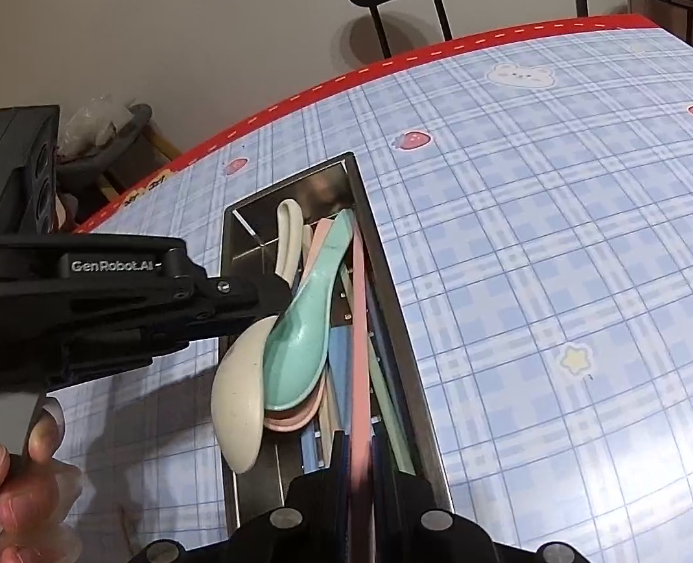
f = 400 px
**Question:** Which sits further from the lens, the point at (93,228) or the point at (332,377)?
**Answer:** The point at (93,228)

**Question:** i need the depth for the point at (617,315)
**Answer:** 6.7 inches

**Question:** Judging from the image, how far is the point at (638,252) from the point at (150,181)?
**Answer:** 20.1 inches

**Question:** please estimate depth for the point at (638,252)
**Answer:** 7.2 inches

